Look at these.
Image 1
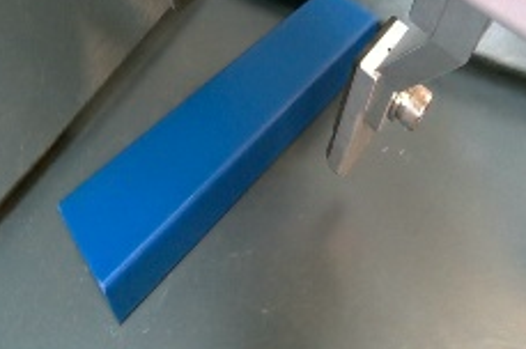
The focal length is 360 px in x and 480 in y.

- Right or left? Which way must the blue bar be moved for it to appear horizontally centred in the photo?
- right
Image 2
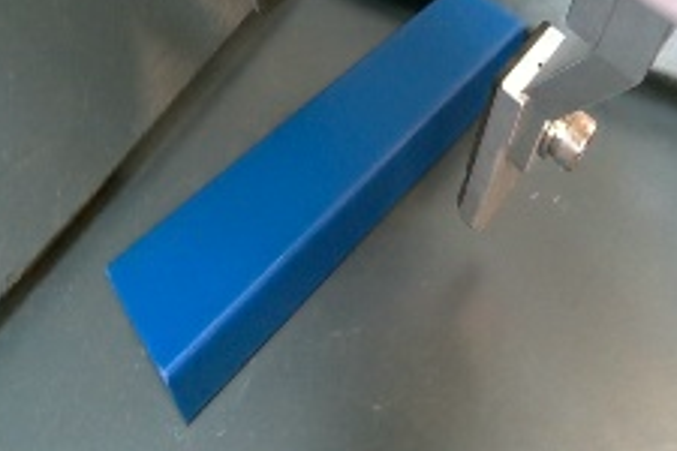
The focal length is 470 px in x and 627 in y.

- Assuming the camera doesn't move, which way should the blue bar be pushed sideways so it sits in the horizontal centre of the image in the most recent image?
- right
